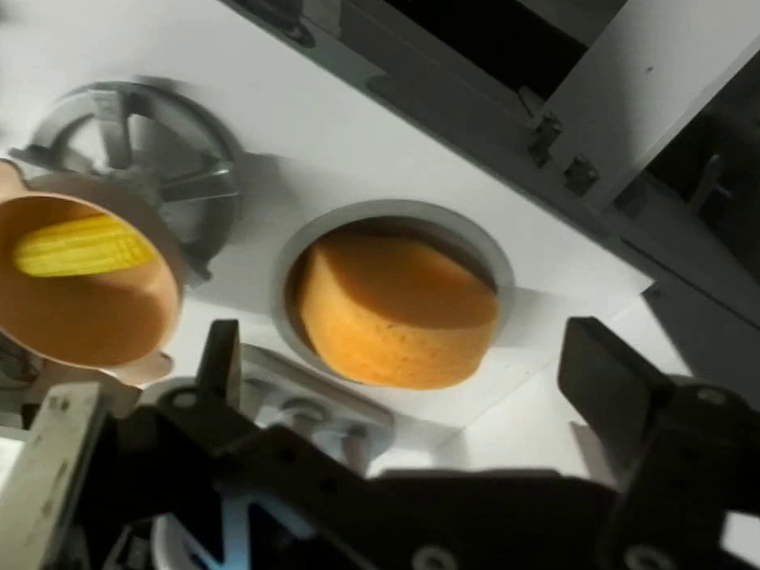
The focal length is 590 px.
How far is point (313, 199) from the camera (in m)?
0.359
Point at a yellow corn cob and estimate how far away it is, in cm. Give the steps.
Position in the image: (85, 245)
Edge pixels: (78, 219), (88, 276)
Apparent span = sqrt((88 - 78)**2 + (276 - 219)**2) = 58 px
Physical span ~ 3.2 cm
Distance from the camera = focal length * physical span / apparent span = 590 * 3.2 / 58 = 32.6 cm
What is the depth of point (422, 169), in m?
0.342
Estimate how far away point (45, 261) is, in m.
0.331
